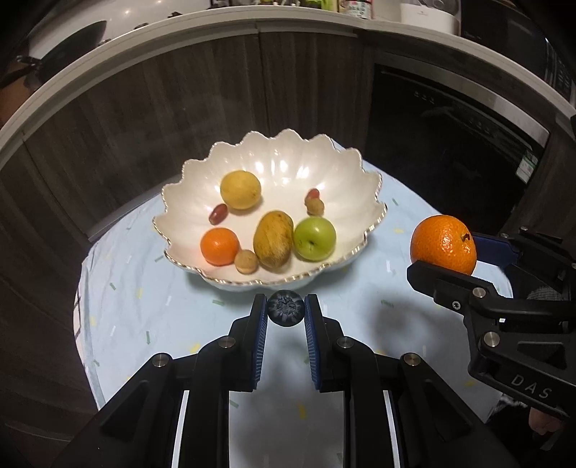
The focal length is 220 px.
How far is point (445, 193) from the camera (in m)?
0.584
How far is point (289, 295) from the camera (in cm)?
12.0
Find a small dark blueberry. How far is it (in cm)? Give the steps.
Pixel: (285, 309)
Endpoints: (285, 289), (285, 327)
Apparent size = 327 - 289 = 38 px
True size ≈ 2.1 cm
Depth = focal length · true size / apparent size = 220 · 2.1 / 38 = 12.2 cm
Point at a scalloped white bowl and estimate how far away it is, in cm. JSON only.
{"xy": [323, 169], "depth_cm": 32.9}
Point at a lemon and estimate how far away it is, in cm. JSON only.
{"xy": [241, 190], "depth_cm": 27.6}
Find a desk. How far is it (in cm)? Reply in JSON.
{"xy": [144, 306], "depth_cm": 22.9}
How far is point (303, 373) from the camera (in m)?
0.184
